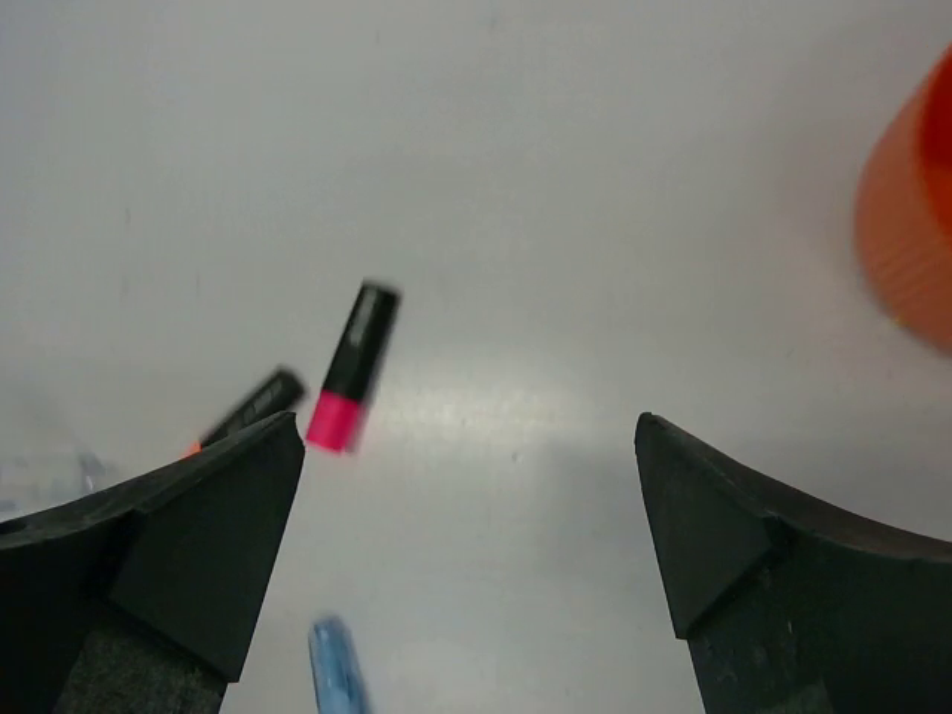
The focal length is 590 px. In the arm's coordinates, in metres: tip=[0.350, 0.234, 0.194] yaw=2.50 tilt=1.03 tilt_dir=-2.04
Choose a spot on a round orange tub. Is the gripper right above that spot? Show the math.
Round orange tub: at (903, 204)
Going straight down, the gripper lands at: (570, 430)
Gap right in the image ≈ 0.144 m
Gap up in the image ≈ 0.089 m
Image right, in the arm's axes = (cos(yaw), sin(yaw)) = (cos(2.50), sin(2.50)) = (-0.801, 0.598)
Image up, in the arm's axes = (-sin(yaw), cos(yaw)) = (-0.598, -0.801)
Move = gap right × image right + gap up × image up = 0.144 × (-0.801, 0.598) + 0.089 × (-0.598, -0.801) = (-0.169, 0.015) m
New position = tip + move = (0.350, 0.234) + (-0.169, 0.015) = (0.181, 0.249) m
Distance to move = √((-0.169)² + 0.015²) = 0.170 m
Lined up (within 0.02 m)? 0.170 ≥ 0.02, so no
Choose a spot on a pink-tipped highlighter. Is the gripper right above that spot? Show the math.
Pink-tipped highlighter: at (338, 412)
Going straight down, the gripper lands at: (570, 430)
Gap right in the image ≈ -0.132 m
Gap up in the image ≈ 0.008 m
Image right, in the arm's axes = (cos(yaw), sin(yaw)) = (cos(2.50), sin(2.50)) = (-0.801, 0.598)
Image up, in the arm's axes = (-sin(yaw), cos(yaw)) = (-0.598, -0.801)
Move = gap right × image right + gap up × image up = -0.132 × (-0.801, 0.598) + 0.008 × (-0.598, -0.801) = (0.101, -0.085) m
New position = tip + move = (0.350, 0.234) + (0.101, -0.085) = (0.451, 0.149) m
Distance to move = √(0.101² + (-0.085)²) = 0.132 m
Lined up (within 0.02 m)? 0.132 ≥ 0.02, so no
